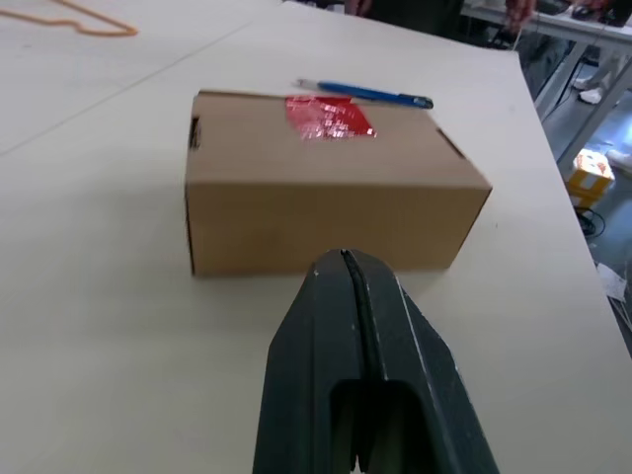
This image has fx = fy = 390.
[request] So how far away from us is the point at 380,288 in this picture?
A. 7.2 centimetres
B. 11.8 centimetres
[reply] A
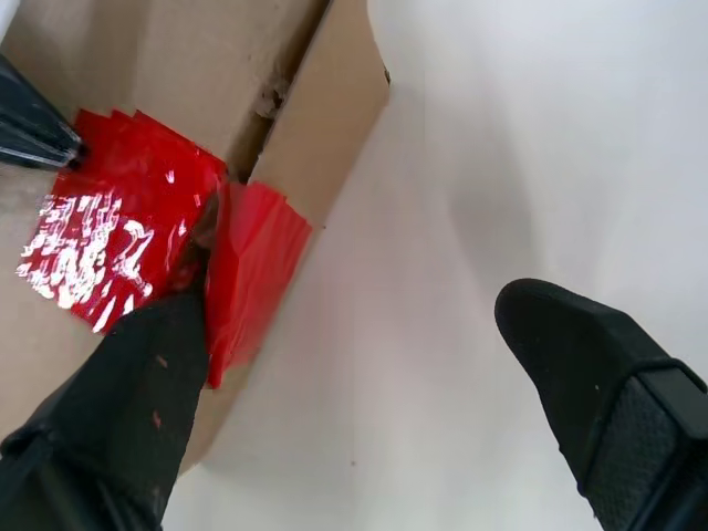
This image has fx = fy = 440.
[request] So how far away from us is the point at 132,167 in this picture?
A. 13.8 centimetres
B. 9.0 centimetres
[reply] B
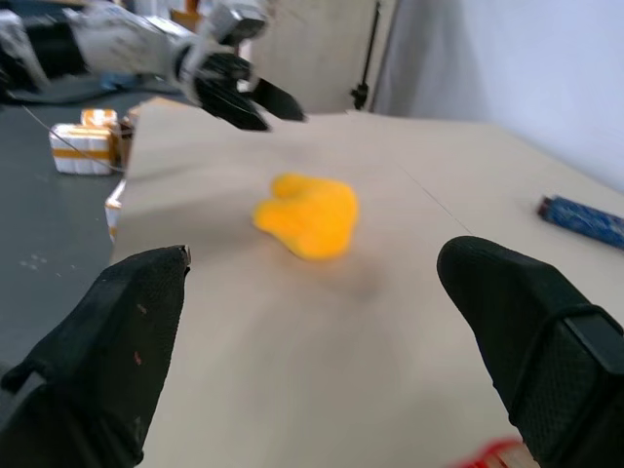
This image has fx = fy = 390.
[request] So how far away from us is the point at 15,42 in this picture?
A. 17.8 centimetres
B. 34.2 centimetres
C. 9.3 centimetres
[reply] B
